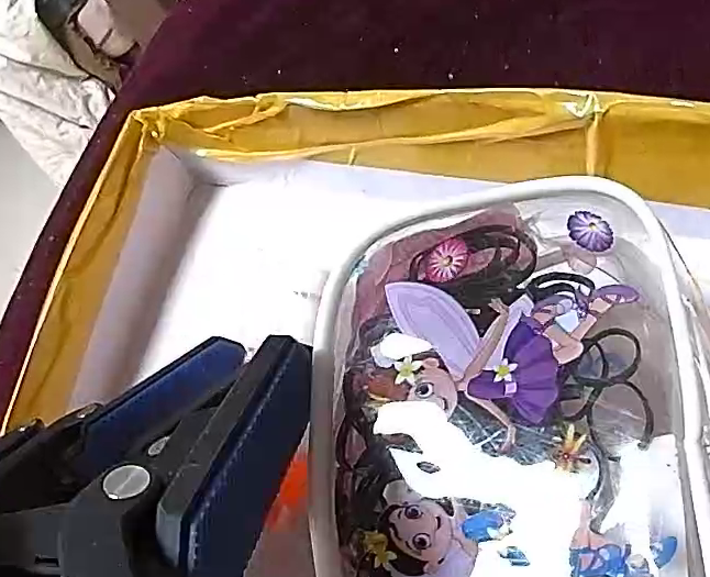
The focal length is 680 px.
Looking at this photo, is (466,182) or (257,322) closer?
(466,182)

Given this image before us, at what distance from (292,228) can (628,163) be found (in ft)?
0.375

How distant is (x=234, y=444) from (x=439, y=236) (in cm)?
5.6

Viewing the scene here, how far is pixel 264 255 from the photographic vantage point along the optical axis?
0.222m

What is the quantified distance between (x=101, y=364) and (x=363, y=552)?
0.158 meters

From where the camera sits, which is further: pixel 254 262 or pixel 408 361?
pixel 254 262

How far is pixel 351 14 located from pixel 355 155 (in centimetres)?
9.2

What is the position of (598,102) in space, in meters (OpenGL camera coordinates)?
(0.053, 0.041, -0.137)

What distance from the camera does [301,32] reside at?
0.268 metres

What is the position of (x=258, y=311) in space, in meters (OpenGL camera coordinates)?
(-0.031, -0.008, -0.215)

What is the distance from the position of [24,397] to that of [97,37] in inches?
57.29

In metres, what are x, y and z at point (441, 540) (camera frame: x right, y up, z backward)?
(0.011, -0.039, -0.099)

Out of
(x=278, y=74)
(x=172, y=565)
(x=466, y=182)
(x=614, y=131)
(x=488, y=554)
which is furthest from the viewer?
(x=278, y=74)

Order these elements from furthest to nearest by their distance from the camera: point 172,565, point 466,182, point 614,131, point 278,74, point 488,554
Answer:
1. point 278,74
2. point 466,182
3. point 614,131
4. point 488,554
5. point 172,565

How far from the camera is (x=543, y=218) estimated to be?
11.2cm

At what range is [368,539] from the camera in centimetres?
10.4

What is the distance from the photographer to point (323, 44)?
257mm

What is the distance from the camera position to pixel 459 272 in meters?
0.115

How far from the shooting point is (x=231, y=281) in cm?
22.7

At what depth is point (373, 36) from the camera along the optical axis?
0.805ft

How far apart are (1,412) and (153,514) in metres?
0.239

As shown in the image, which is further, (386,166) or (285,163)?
(285,163)

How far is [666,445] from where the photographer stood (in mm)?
91
